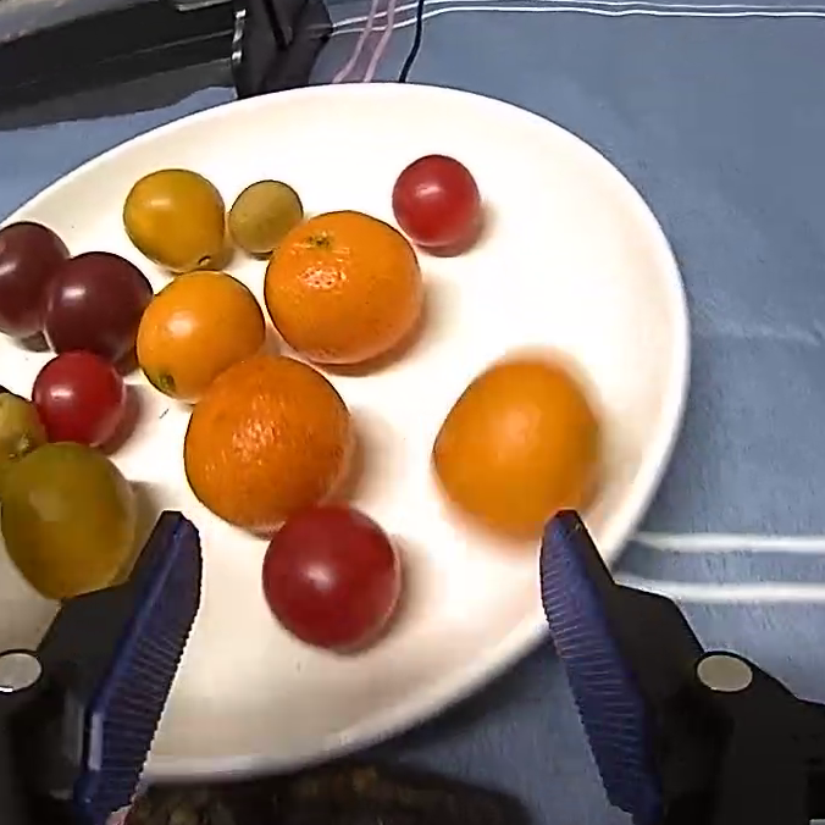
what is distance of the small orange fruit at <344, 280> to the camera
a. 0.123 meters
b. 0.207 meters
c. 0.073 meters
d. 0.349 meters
b.
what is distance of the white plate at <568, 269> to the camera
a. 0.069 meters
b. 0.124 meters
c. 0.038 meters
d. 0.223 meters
d.
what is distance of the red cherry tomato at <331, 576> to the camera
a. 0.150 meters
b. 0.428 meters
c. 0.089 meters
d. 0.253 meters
a.
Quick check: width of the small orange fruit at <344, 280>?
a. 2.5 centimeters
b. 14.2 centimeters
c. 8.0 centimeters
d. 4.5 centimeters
d.
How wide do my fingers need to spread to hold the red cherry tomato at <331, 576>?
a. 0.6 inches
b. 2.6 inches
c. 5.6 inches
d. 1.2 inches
d.
